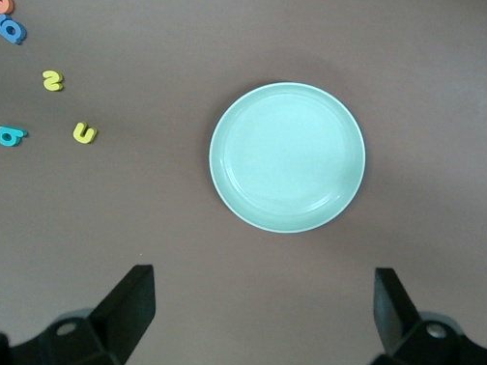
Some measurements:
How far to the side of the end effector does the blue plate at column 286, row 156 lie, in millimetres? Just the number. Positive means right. +6
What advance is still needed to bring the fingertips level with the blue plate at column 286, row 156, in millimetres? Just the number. 335
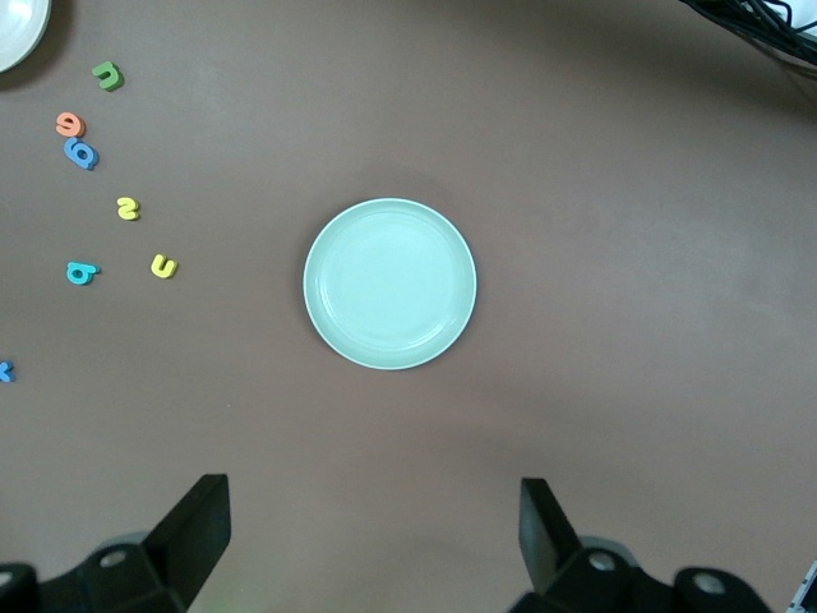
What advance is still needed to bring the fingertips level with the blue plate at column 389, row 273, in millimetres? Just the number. 431
